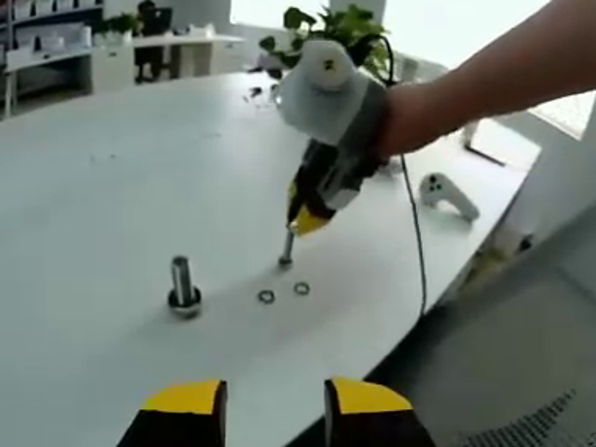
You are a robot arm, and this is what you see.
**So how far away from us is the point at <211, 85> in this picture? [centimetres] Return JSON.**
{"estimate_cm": 113.1}

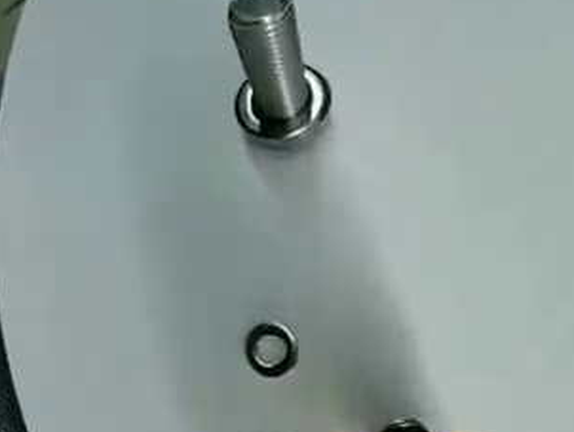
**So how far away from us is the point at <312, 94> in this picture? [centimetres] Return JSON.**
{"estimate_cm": 14.8}

